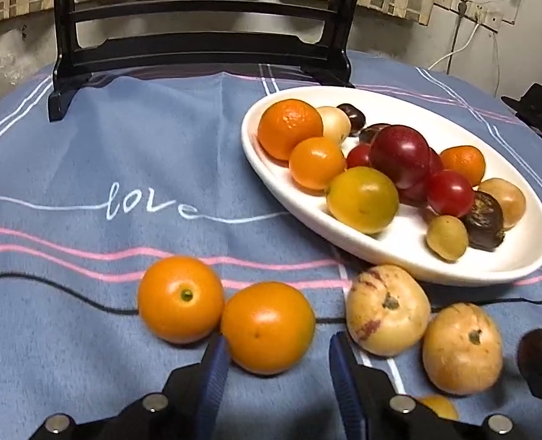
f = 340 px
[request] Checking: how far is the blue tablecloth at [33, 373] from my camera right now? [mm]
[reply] 107
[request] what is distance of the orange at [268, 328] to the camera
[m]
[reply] 0.118
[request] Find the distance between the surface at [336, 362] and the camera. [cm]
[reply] 10.6
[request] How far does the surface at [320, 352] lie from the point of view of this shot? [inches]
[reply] 5.7
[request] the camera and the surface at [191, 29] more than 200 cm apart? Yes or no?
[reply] no
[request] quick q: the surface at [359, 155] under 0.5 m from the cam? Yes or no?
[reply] yes
